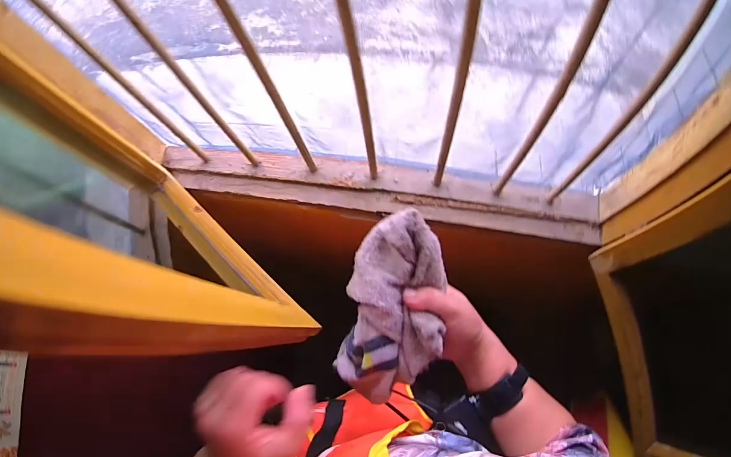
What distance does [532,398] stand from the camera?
350mm

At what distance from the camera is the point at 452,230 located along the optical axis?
650mm

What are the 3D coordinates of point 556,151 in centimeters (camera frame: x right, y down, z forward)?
(27.8, -10.3, 47.1)

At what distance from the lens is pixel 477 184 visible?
62.0cm

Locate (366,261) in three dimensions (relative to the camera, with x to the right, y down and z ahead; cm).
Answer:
(0.1, 3.2, 36.3)

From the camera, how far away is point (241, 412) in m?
0.23

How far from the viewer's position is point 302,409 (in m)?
0.25

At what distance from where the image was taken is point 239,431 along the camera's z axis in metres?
0.22

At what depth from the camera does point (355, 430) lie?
0.48 meters

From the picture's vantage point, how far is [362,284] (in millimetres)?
361

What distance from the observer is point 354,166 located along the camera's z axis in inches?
25.22

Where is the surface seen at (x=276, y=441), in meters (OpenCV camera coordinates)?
(-0.057, 0.158, 0.235)
